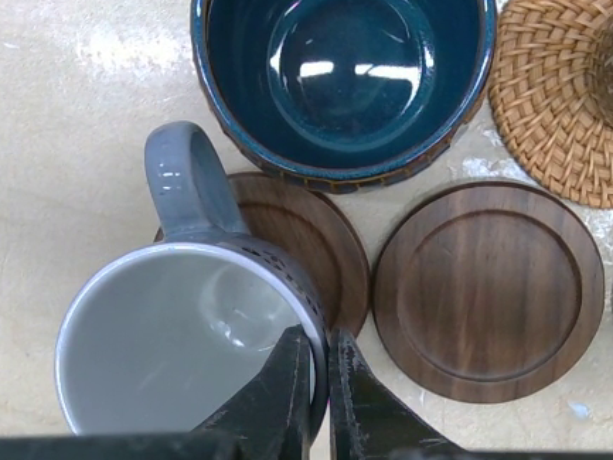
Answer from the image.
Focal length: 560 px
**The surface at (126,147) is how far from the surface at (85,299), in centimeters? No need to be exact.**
Approximately 11cm.

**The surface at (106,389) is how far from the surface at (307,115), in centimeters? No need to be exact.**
Approximately 12cm.

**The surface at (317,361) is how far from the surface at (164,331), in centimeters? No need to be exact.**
Approximately 6cm.

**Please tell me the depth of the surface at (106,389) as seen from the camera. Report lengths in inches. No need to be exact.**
Approximately 6in.

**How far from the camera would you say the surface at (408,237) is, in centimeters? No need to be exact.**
Approximately 21cm.

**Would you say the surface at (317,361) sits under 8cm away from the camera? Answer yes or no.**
No.

